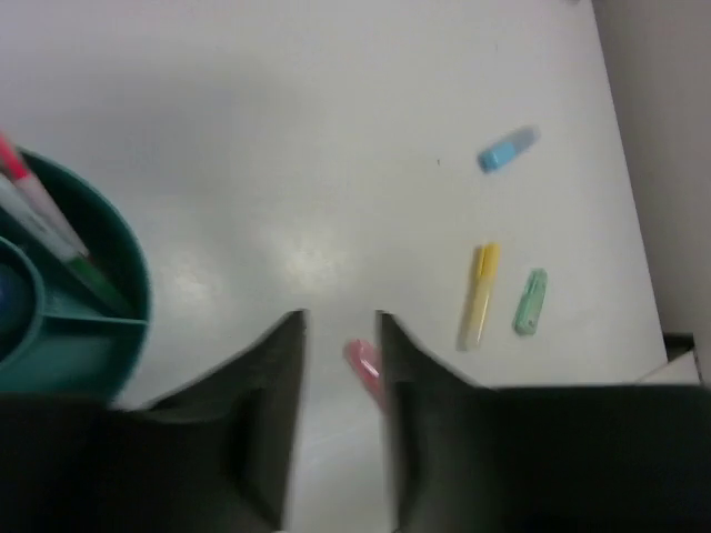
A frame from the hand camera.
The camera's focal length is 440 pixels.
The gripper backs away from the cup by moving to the right.
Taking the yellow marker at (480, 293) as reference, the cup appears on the left side in the photo.
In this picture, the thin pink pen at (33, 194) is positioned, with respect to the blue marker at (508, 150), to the left.
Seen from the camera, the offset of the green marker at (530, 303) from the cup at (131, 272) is 32.4 cm right, 4.0 cm down and 27.4 cm forward.
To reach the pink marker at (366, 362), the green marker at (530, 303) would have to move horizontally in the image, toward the left.
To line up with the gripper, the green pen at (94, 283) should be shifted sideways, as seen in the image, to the right.
